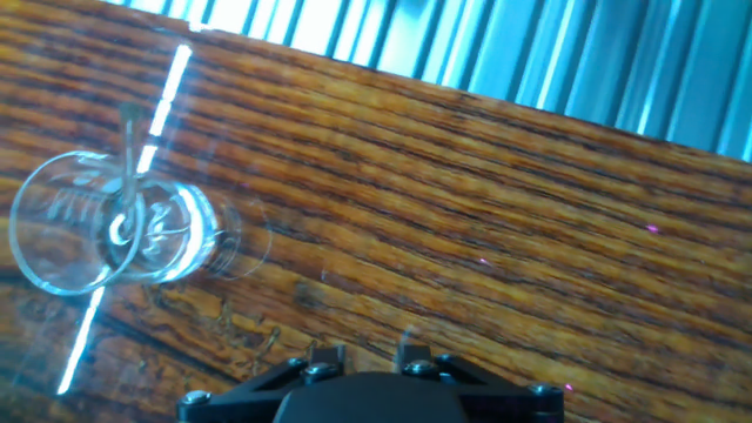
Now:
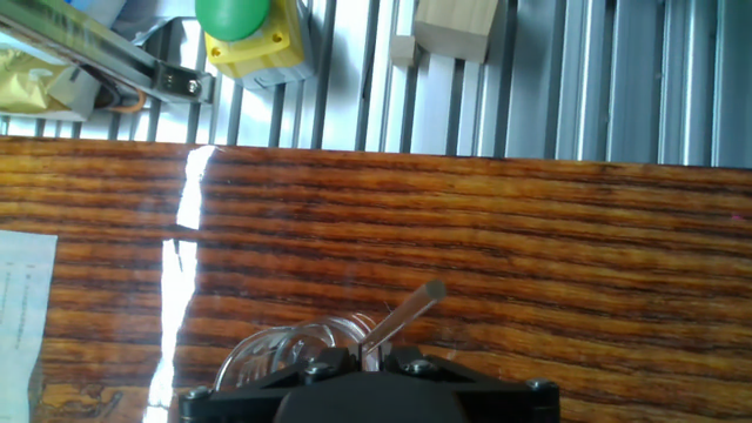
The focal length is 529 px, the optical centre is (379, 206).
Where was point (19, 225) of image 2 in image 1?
out of view
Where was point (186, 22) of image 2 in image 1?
out of view
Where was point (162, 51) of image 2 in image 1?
out of view
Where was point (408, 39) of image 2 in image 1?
out of view
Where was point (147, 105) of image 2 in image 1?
out of view
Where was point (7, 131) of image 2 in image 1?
out of view
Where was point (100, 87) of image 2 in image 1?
out of view
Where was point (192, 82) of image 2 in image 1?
out of view
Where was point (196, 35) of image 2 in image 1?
out of view
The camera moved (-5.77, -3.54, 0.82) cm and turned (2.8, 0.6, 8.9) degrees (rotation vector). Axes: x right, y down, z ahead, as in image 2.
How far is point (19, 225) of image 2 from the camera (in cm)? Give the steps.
In image 1: out of view, so can't triangulate
Depth by eye ≈ 51.0 cm
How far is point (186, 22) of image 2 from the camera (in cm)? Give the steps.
In image 1: out of view, so can't triangulate
Depth by eye ≈ 50.5 cm
